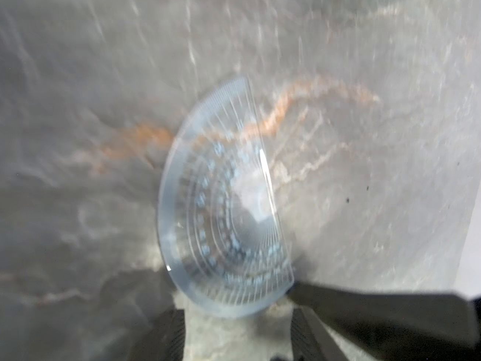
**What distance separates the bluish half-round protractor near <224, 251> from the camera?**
4.2 in from the camera.

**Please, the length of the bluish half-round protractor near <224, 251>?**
About 3.6 in.

